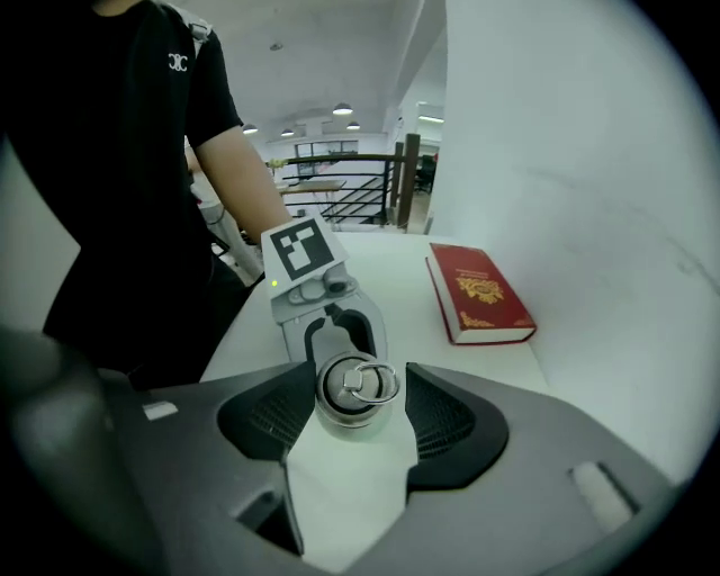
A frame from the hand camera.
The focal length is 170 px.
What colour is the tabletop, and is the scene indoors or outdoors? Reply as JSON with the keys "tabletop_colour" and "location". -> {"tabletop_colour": "white", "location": "indoors"}
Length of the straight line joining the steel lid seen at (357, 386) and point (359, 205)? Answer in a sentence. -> A straight line from the steel lid seen at (357, 386) to point (359, 205) would be 259.4 centimeters long.
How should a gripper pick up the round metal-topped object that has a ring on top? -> Close the jaws evenly on opposite sides of it, then lift it straight up while keeping it upright.
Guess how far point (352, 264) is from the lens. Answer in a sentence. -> From the look of it, point (352, 264) is 44.2 centimeters from the camera.
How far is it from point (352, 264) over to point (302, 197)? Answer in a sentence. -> Point (352, 264) and point (302, 197) sit about 253.6 centimeters from each other.
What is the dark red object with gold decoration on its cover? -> It is a thick hardcover book.
